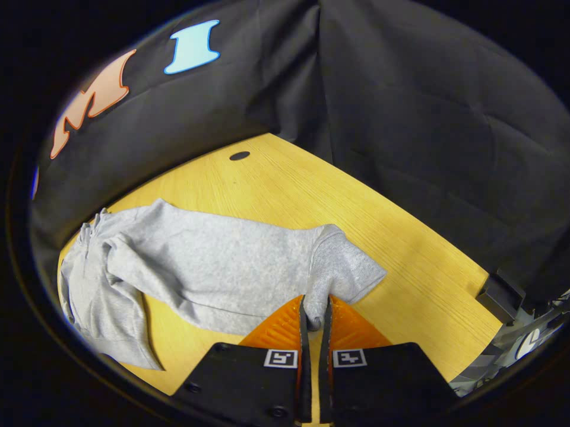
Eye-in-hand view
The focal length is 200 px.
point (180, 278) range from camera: 8.3 inches
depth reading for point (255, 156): 18.1 inches
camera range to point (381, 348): 2.2 inches
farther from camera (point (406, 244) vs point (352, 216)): Point (352, 216)
